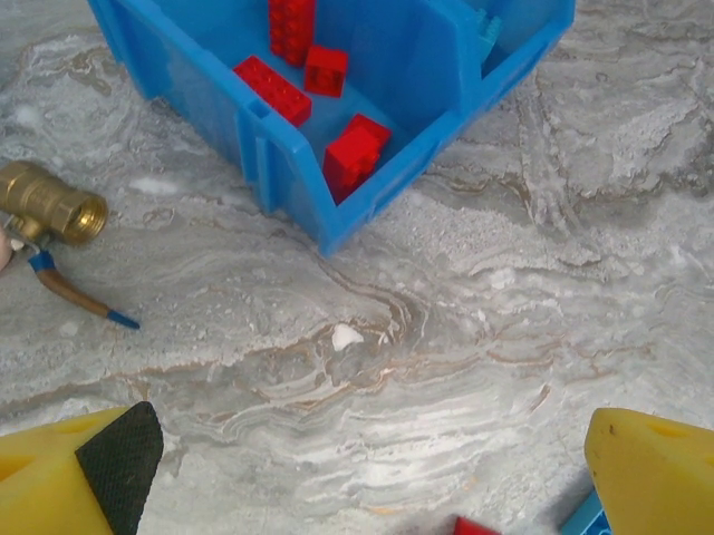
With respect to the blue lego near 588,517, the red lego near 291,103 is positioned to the left in the frame.
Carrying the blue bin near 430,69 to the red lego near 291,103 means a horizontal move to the left in the frame.
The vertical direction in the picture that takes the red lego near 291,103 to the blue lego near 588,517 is down.
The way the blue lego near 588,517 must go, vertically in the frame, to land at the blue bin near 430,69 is up.
